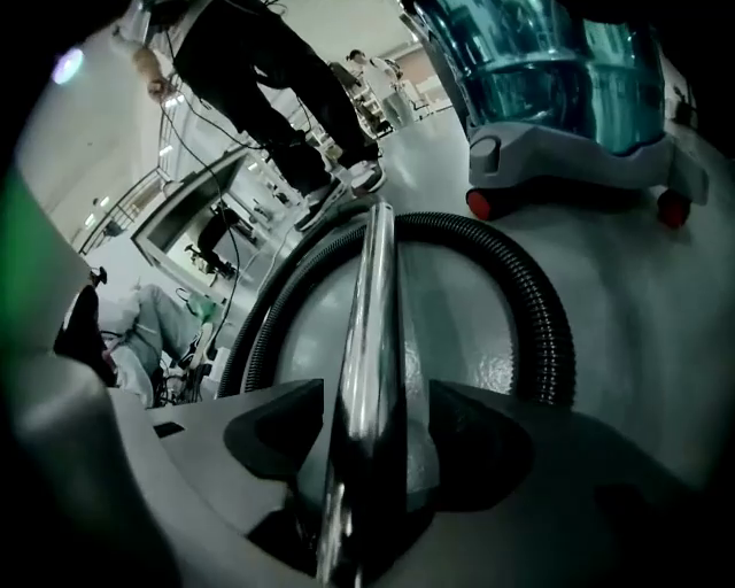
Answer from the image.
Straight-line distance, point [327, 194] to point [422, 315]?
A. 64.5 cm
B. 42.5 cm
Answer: A
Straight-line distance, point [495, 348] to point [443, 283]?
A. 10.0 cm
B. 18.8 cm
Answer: A
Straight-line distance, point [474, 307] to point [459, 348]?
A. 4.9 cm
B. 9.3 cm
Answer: A
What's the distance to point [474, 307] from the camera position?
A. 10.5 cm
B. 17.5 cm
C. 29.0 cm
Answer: B
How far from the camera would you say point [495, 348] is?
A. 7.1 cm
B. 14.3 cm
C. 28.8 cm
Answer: B
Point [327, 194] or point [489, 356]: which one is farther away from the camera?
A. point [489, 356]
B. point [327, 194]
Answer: B
